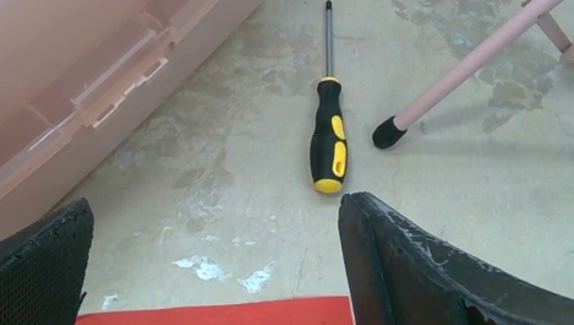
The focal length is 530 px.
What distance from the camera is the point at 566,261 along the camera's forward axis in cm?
42.3

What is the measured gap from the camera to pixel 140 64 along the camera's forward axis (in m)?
0.327

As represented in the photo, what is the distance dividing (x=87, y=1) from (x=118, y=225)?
0.179 m

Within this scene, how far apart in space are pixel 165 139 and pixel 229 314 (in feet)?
0.490

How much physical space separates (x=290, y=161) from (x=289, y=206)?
39 mm

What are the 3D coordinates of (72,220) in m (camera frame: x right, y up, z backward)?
(-0.052, -0.014, -0.125)

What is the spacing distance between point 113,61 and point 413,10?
0.320 meters

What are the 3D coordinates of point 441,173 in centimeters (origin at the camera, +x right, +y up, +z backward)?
(12.6, -0.8, -44.4)

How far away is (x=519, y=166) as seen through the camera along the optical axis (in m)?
0.454

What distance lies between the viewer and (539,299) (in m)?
0.079

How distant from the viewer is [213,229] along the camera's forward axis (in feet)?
1.332

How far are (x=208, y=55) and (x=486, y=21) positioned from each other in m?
0.275

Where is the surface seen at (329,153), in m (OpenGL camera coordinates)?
(0.032, 0.007, -0.409)

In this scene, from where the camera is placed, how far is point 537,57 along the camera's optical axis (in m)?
0.504

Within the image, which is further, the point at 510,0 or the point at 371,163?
the point at 510,0

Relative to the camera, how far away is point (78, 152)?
1.174 ft

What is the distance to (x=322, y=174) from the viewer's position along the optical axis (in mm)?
405

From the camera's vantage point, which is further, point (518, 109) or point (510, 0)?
point (510, 0)

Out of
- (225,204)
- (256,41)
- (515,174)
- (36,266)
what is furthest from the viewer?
(256,41)

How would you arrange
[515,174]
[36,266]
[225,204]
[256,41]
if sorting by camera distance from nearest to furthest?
[36,266], [225,204], [515,174], [256,41]

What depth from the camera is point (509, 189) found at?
0.444m

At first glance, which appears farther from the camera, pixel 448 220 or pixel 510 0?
pixel 510 0

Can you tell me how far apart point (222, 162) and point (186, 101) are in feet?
0.217
